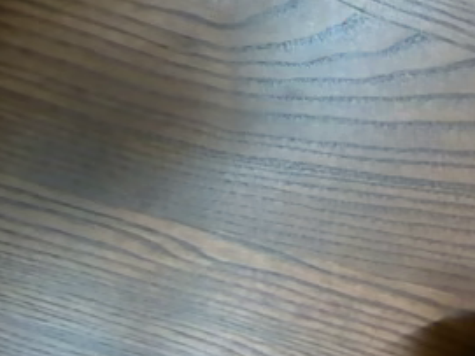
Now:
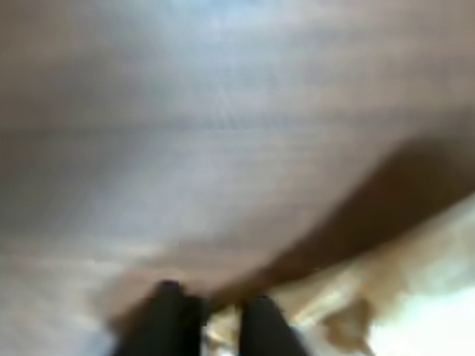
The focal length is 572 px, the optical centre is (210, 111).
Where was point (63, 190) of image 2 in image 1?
[379, 230]
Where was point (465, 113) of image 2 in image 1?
out of view
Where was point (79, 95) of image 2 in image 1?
[413, 155]
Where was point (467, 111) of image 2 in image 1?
out of view
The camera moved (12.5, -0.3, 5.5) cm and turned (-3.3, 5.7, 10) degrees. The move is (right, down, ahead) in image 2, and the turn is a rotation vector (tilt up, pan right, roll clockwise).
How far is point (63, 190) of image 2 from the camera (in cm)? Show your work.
In image 1: (379, 230)
Lens distortion: small
Corrected for the turn = (379, 230) rotated by (3.3, -5.7, -10) degrees = (332, 168)
Disparity in x = 332 − 63 = 269 px
Pixels from centre = 332 − 210 = 122 px
Depth = (focal length × move right − pixels from centre × move ahead) ÷ disparity = (572 × 12.5 − 122 × 5.5) ÷ 269 = (7150 − 671) ÷ 269 = 6479 ÷ 269 = 24.1 cm
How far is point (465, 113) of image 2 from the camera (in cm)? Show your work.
In image 1: out of view, so can't triangulate
Estimated depth ≈ 26.5 cm
